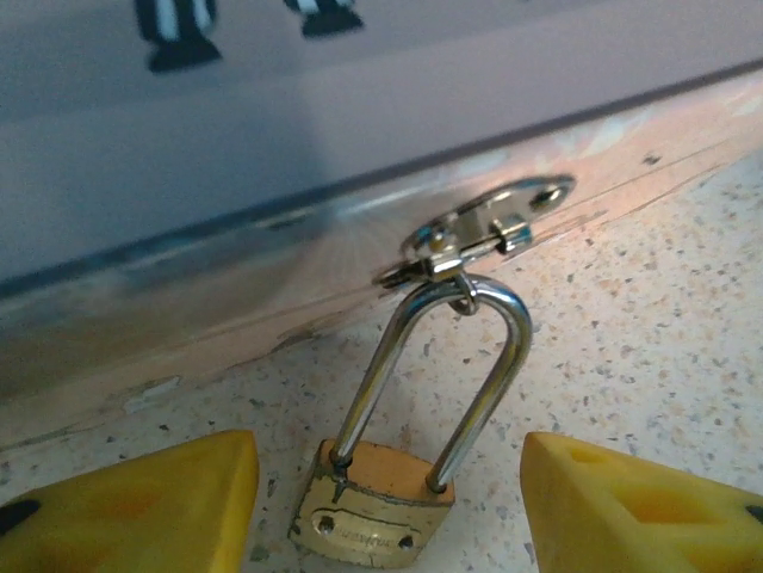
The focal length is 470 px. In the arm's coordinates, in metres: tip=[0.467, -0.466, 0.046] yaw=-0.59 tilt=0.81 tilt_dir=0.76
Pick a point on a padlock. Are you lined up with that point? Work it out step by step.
Padlock: pixel (372, 517)
Spot straight below the gripper: (383, 455)
Error right in the picture ≈ -0.002 m
Error up in the picture ≈ -0.012 m
Picture right, in the arm's axes = (cos(yaw), sin(yaw)) = (cos(-0.59), sin(-0.59)) = (0.831, -0.556)
Picture up, in the arm's axes = (-sin(yaw), cos(yaw)) = (0.556, 0.831)
Move = error right × picture right + error up × picture up = -0.002 × (0.831, -0.556) + (-0.012) × (0.556, 0.831) = (-0.008, -0.009) m
Goal = tip + move = (0.467, -0.466) + (-0.008, -0.009) = (0.459, -0.475) m
Distance to move = √((-0.008)² + (-0.009)²) = 0.012 m
Lined up (within 0.02 m)? 0.012 < 0.02, so yes
